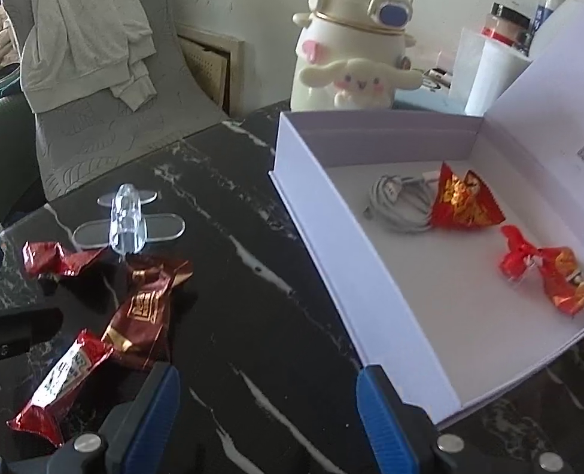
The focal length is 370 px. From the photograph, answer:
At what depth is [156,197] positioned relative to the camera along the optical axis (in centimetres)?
26.5

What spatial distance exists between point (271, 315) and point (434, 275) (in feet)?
0.39

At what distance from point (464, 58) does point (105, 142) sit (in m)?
0.72

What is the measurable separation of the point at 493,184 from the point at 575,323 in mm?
162

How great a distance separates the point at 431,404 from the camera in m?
0.14

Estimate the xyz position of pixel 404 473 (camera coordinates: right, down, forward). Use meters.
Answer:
(0.027, 0.054, 0.069)

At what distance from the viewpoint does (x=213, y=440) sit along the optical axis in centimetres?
15.4

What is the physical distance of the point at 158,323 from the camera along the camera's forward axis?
0.18 metres

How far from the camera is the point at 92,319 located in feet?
0.62

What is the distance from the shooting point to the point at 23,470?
0.06m

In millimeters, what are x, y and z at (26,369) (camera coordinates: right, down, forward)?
(-150, 72, 159)

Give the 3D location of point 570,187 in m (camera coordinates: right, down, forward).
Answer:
(0.243, -0.050, 0.251)

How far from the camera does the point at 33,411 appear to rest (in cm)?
13.3

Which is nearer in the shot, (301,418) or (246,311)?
(301,418)

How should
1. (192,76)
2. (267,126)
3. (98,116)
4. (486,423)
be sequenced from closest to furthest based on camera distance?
(486,423) → (267,126) → (98,116) → (192,76)

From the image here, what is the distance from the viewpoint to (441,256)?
0.837ft

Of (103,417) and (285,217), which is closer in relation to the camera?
(103,417)

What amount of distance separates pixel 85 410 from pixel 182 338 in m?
0.07

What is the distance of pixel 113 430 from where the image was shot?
7.4cm

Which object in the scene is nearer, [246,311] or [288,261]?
[246,311]

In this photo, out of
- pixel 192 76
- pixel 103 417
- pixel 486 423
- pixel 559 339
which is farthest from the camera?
pixel 192 76

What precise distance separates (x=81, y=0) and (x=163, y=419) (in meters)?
0.90

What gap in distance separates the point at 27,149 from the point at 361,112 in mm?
895
